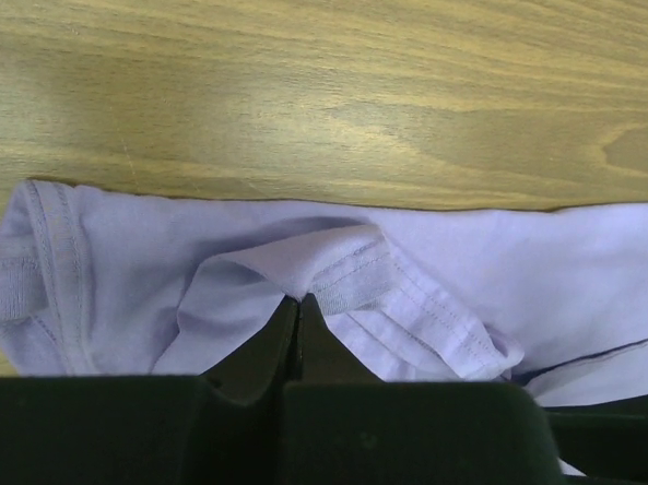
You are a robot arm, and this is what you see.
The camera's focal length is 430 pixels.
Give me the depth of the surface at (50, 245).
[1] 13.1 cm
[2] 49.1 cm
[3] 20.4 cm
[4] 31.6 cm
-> [1]
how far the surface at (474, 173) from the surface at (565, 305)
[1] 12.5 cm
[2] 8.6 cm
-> [1]
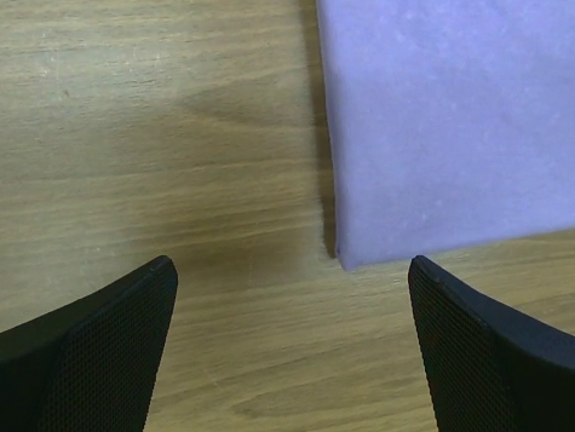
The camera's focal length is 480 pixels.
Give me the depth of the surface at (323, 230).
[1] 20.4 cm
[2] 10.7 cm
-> [1]
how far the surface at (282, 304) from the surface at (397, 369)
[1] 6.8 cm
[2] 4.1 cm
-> [1]
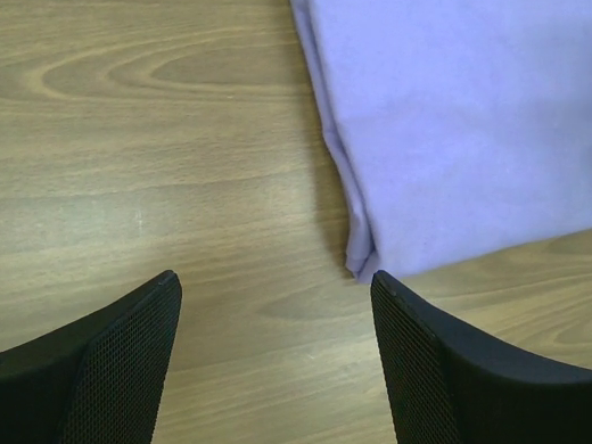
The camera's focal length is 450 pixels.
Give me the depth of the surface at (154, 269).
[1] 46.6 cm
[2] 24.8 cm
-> [2]
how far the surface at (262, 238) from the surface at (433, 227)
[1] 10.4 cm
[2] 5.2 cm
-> [1]
